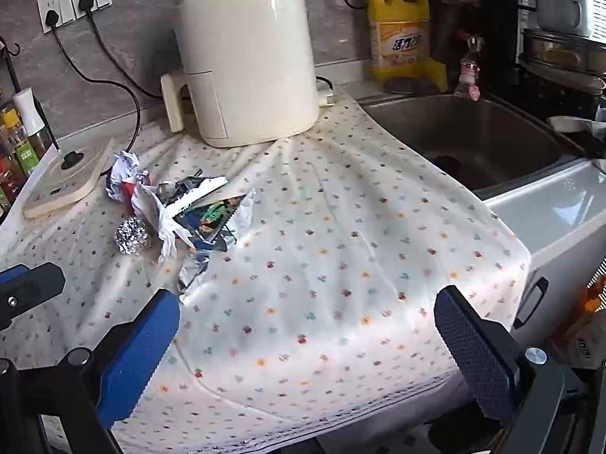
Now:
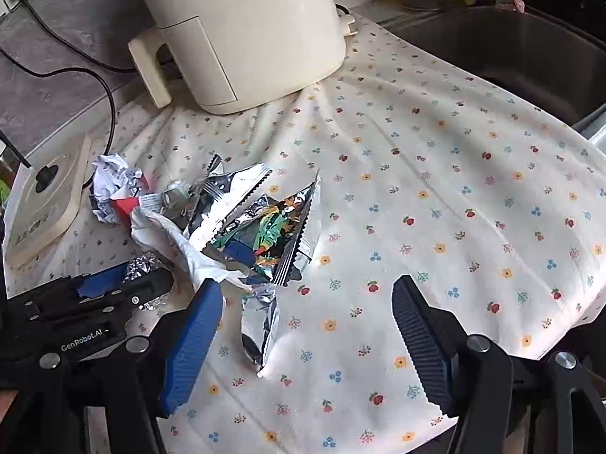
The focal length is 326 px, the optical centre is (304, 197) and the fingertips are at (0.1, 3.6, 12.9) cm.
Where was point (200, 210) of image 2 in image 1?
[177, 194]
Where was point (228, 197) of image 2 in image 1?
[196, 190]
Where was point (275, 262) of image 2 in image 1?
[211, 231]
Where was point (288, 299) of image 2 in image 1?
[216, 263]
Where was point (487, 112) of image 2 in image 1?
[400, 172]
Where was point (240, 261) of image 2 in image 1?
[190, 225]
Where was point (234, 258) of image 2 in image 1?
[188, 223]
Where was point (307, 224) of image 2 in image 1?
[236, 212]
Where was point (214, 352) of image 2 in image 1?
[159, 286]
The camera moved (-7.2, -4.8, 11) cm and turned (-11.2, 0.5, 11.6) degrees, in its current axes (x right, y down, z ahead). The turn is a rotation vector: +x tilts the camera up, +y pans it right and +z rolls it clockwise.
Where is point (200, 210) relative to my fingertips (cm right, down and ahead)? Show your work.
In image 1: (177, 194)
Lens distortion: small
Corrected for the turn = (177, 194) rotated by (11.2, -0.5, -11.6) degrees = (168, 156)
Disparity in y = 156 − 210 = -54 px
Pixels from centre = 156 − 197 = -41 px
Depth = (focal length × move down − pixels from centre × move ahead) / disparity = (326 × (-4.8) − (-41) × 11) / (-54) = (-1564.8 − (-451)) / (-54) = -1113.8 / (-54) = 20.6 cm
Right of the camera ≈ -6.9 cm
Down from the camera ≈ 0.9 cm
Offset = (right, down, depth) − fingertips = (-6.9, 0.9, 20.6) − (0.1, 3.6, 12.9) = (-7.0, -2.7, 7.7) cm
If I closed now, would that point be between the fingertips? no
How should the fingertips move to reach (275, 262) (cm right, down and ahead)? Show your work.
In image 1: (211, 231)
Lens distortion: small
Corrected for the turn = (211, 231) rotated by (11.2, -0.5, -11.6) degrees = (211, 186)
Disparity in y = 186 − 262 = -76 px
Pixels from centre = 186 − 197 = -11 px
Depth = (focal length × move down − pixels from centre × move ahead) / disparity = (326 × (-4.8) − (-11) × 11) / (-76) = (-1564.8 − (-121)) / (-76) = -1443.8 / (-76) = 19.0 cm
Right of the camera = (x − centre x) × depth / focal length = (275 − 304) × 19.0 / 326 = -1.7 cm
Down from the camera = (y − centre y) × depth / focal length = (262 − 197) × 19.0 / 326 = 3.8 cm
Offset = (right, down, depth) − fingertips = (-1.7, 3.8, 19.0) − (0.1, 3.6, 12.9) = (-1.8, 0.2, 6.1) cm
If I closed now, would that point be between the fingertips? no
